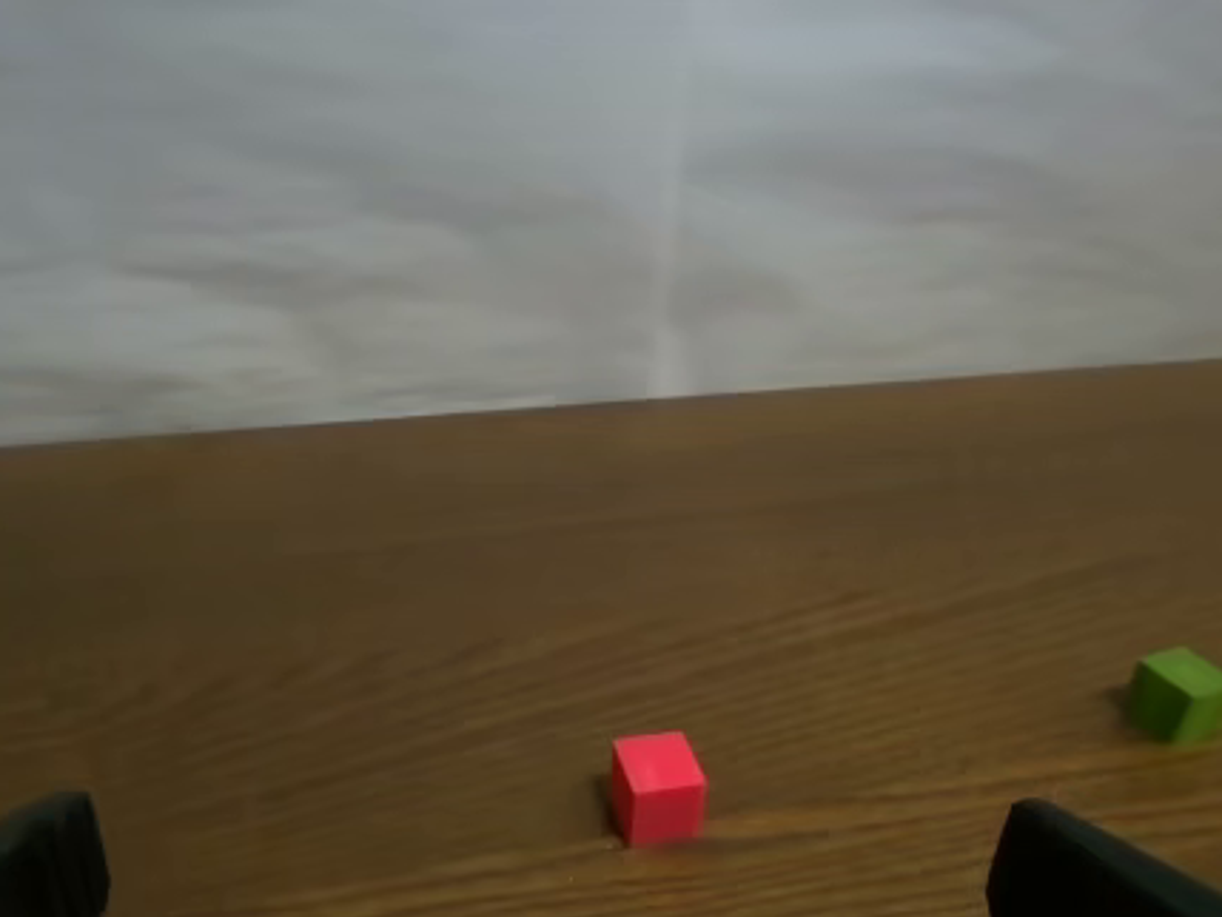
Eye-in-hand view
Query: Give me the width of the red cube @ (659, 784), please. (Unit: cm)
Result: ~3.1 centimeters.
